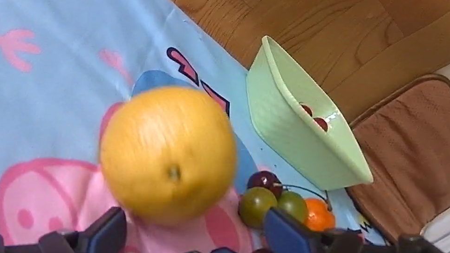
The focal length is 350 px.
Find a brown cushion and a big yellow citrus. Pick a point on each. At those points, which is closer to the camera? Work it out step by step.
Brown cushion: at (419, 146), depth ~ 52.3 cm
Big yellow citrus: at (168, 148), depth ~ 14.1 cm
Comparison: 14.1 < 52.3
Closer to the camera: big yellow citrus
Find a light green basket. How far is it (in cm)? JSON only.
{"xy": [328, 157], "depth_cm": 32.4}
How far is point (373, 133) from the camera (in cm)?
51.7
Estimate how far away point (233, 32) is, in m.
0.445
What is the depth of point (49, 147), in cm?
15.5
